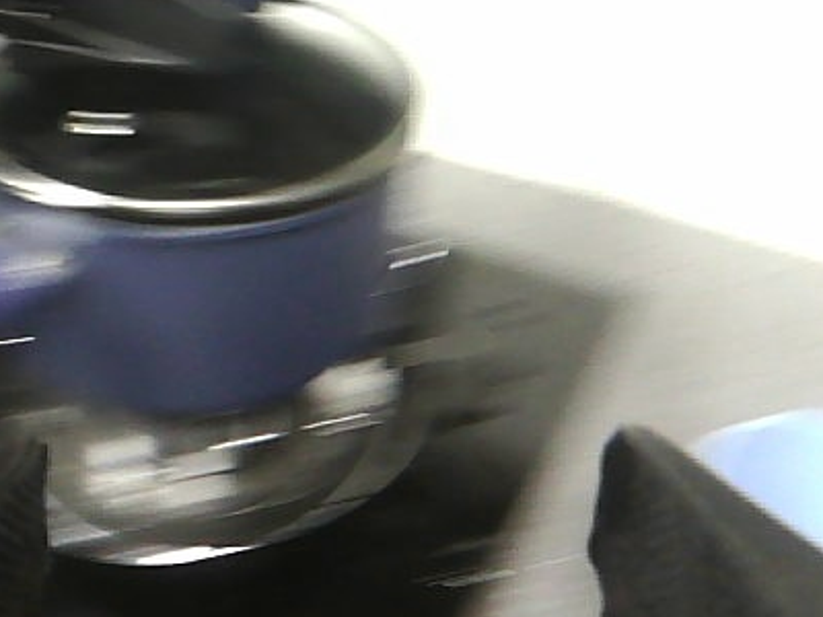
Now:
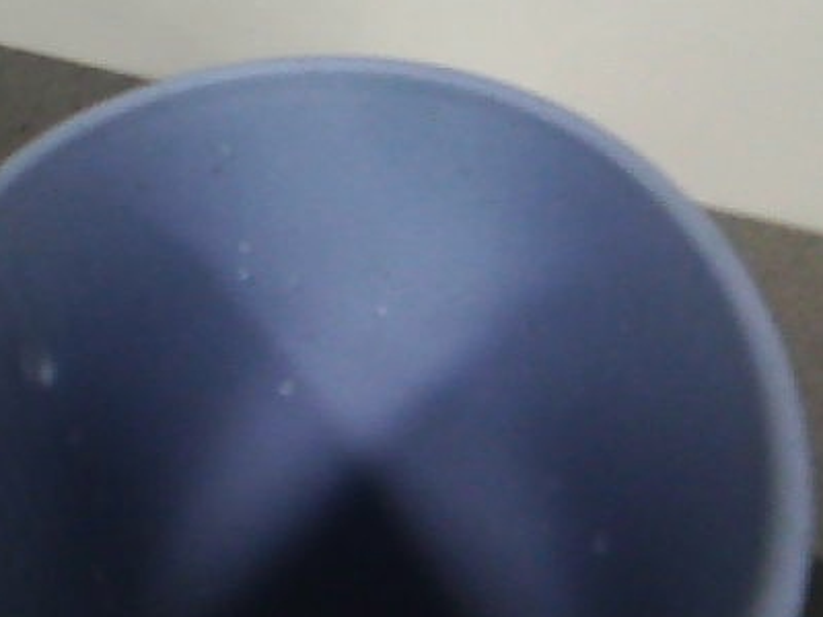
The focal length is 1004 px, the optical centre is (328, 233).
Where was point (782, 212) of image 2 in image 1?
out of view
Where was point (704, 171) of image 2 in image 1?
out of view
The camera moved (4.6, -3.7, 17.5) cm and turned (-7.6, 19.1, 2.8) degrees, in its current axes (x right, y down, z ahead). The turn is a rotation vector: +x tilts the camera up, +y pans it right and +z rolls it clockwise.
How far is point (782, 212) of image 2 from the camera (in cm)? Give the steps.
In image 1: out of view, so can't triangulate
Estimated depth ~ 45.6 cm
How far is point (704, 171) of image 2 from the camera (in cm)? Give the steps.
In image 1: out of view, so can't triangulate
Estimated depth ~ 44.5 cm
